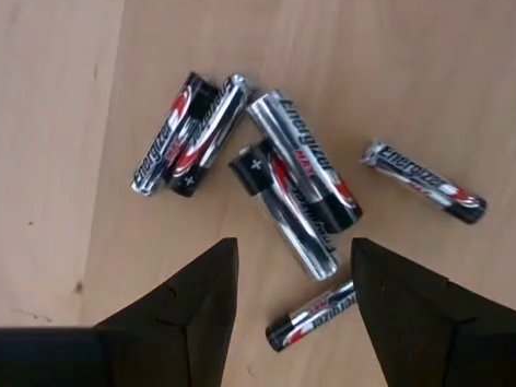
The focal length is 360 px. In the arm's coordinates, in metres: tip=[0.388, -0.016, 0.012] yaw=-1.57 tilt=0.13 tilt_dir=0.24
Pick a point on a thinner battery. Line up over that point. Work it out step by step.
Thinner battery: pixel (259, 168)
Going straight down, the gripper lands at: (300, 249)
Error right in the image ≈ -0.013 m
Error up in the image ≈ 0.026 m
Image right, in the arm's axes = (cos(yaw), sin(yaw)) = (cos(-1.57), sin(-1.57)) = (0.001, -1.000)
Image up, in the arm's axes = (-sin(yaw), cos(yaw)) = (1.000, 0.001)
Move = error right * image right + error up * image up = -0.013 * (0.001, -1.000) + 0.026 * (1.000, 0.001) = (0.026, 0.013) m
Target = tip + move = (0.388, -0.016) + (0.026, 0.013) = (0.414, -0.003) m
Length of the move = sqrt(0.026^2 + 0.013^2) = 0.029 m
Lined up before moving (within 0.02 m)? 0.029 >= 0.02, so no
